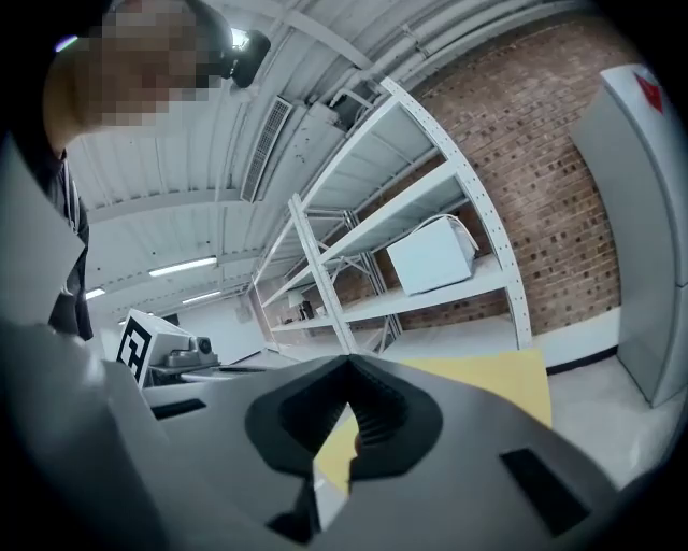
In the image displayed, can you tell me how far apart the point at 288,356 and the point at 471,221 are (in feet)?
8.650

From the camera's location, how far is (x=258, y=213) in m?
2.566

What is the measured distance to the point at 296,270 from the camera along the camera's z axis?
2.928m

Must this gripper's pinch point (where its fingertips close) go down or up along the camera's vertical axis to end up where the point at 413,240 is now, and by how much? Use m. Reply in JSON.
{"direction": "up", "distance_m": 0.215}

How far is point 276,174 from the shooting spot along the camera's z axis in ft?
5.034

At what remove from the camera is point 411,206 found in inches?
29.52

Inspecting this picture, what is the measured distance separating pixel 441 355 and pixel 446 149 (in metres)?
1.056

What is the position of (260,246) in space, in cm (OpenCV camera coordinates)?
(-223.5, -82.5, 391.7)

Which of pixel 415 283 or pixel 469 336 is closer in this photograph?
pixel 415 283

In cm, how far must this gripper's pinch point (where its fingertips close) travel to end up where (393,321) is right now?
154.1

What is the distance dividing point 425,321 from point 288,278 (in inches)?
103.50

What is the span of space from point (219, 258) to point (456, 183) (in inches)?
177.30

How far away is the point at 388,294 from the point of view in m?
1.206

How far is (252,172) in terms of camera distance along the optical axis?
1439 millimetres

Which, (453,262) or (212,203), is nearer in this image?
(453,262)

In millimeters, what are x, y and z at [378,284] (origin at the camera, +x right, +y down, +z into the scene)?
(315, 59, 1540)

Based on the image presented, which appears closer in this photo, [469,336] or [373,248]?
[469,336]

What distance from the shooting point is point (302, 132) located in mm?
1147

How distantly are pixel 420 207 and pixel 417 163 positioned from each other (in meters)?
0.542

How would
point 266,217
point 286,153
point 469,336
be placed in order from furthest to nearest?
point 266,217, point 286,153, point 469,336

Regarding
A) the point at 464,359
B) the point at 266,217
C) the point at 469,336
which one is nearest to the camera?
the point at 464,359

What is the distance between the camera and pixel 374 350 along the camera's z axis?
4.517ft

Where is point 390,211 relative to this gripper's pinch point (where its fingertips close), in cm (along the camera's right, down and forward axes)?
(20.2, -34.6, 56.0)

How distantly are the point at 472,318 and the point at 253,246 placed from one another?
441.1 cm

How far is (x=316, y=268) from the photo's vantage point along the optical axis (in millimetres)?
1163

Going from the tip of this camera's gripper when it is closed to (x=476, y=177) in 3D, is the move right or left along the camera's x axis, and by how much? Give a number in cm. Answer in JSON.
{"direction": "right", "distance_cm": 44.4}

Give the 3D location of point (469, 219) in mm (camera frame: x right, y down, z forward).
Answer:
(869, -421, 948)
